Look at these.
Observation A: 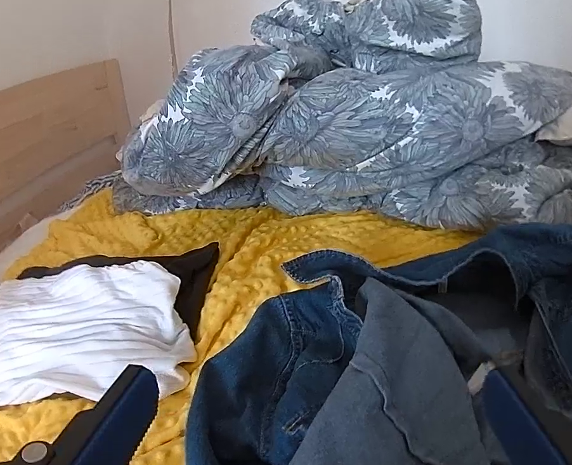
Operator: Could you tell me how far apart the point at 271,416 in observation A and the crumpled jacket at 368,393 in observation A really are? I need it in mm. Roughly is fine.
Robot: 82 millimeters.
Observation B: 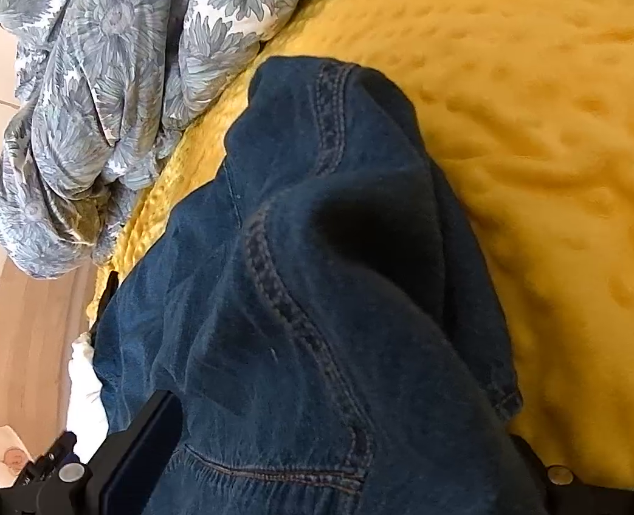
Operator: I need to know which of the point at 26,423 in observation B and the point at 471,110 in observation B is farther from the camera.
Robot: The point at 26,423 in observation B.
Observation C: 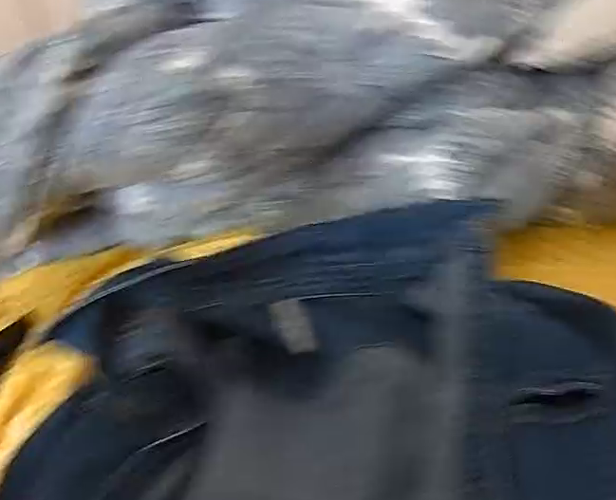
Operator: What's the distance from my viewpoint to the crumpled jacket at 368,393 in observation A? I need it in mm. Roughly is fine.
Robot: 226 millimeters.
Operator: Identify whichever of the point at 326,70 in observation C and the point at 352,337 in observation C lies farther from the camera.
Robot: The point at 326,70 in observation C.
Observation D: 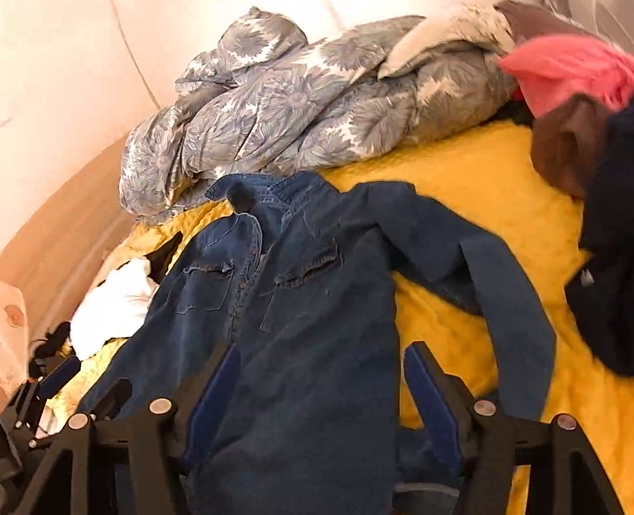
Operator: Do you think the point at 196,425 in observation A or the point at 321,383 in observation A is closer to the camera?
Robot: The point at 196,425 in observation A.
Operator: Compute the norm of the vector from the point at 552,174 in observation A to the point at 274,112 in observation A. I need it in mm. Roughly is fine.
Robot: 422 millimeters.
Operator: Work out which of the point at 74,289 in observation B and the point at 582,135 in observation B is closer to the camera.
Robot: The point at 582,135 in observation B.
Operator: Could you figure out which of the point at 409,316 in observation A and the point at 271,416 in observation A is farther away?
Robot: The point at 409,316 in observation A.
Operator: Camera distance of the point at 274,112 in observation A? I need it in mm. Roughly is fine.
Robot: 520 millimeters.
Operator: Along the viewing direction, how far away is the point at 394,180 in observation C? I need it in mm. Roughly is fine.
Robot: 484 millimeters.
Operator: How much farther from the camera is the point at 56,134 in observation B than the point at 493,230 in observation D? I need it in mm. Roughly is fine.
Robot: 55 millimeters.
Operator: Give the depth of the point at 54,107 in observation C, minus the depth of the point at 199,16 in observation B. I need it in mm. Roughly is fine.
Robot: 242 millimeters.
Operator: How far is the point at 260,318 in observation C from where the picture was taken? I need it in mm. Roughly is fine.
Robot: 410 millimeters.
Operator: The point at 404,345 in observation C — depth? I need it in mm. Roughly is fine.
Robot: 350 millimeters.
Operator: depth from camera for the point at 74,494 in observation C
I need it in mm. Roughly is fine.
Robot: 288 millimeters.
